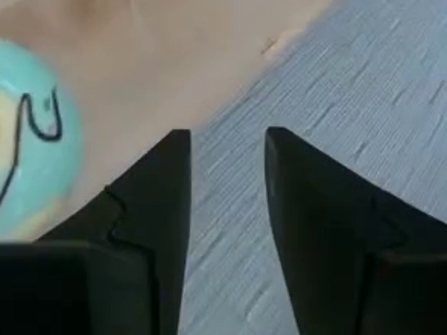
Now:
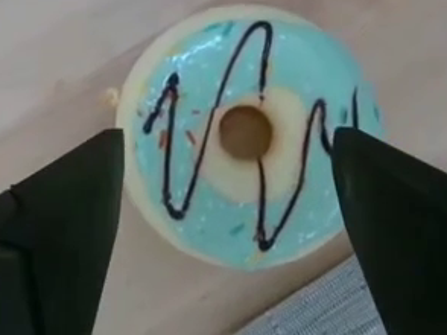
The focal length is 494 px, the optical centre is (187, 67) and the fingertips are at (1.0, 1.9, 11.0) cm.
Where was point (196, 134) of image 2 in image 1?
out of view
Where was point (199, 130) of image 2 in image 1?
out of view
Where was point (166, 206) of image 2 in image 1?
out of view
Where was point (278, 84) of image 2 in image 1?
out of view
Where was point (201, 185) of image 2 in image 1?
out of view
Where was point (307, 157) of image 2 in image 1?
[20, 140]
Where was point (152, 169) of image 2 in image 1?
out of view
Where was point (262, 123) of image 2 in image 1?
out of view
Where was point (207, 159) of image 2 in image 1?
out of view
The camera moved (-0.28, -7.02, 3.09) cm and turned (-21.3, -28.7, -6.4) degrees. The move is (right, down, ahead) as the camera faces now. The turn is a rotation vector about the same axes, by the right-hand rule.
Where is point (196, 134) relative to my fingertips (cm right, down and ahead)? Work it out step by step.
In image 1: out of view, so can't triangulate
Depth ≈ 14.8 cm
Right of the camera = (x − centre x) × depth / focal length = (196 − 187) × 14.8 / 494 = 0.3 cm
Down from the camera = (y − centre y) × depth / focal length = (134 − 67) × 14.8 / 494 = 2.0 cm
Offset = (right, down, depth) − fingertips = (0.3, 2.0, 14.8) − (1.0, 1.9, 11.0) = (-0.7, 0.1, 3.8) cm
Between the fingers? no
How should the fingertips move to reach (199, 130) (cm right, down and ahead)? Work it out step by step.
In image 1: out of view, so can't triangulate
Depth ≈ 14.8 cm
Right of the camera = (x − centre x) × depth / focal length = (199 − 187) × 14.8 / 494 = 0.4 cm
Down from the camera = (y − centre y) × depth / focal length = (130 − 67) × 14.8 / 494 = 1.9 cm
Offset = (right, down, depth) − fingertips = (0.4, 1.9, 14.8) − (1.0, 1.9, 11.0) = (-0.6, 0.0, 3.8) cm
Between the fingers? no
